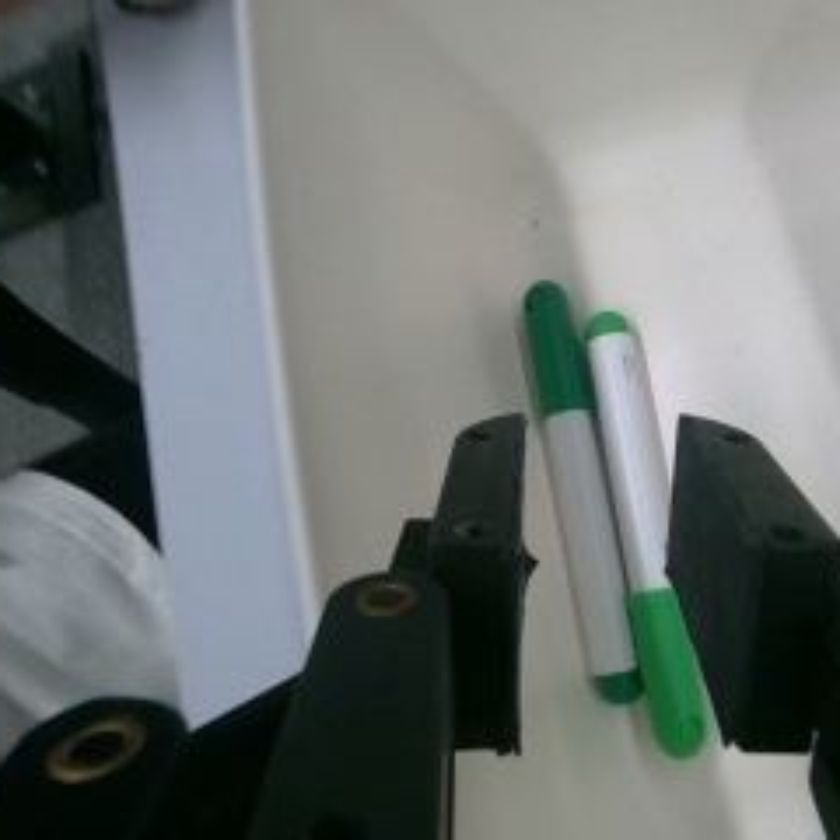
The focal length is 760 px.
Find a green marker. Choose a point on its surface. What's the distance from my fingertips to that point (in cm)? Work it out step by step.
Where the fingertips would meet: at (584, 464), depth ≈ 11.2 cm
Green marker: at (565, 390), depth ≈ 23.9 cm
Forward = object depth - fingertip depth = 23.9 - 11.2 = 12.7 cm
Right of the fingertips ≈ 0.4 cm
Down from the fingertips ≈ -1.6 cm
Straight-line distance = √(forward² + right² + down²) = √(12.7² + 0.4² + (-1.6)²) = 12.8 cm
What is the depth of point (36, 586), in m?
0.37
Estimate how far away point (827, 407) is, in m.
0.23
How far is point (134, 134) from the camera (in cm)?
33.0
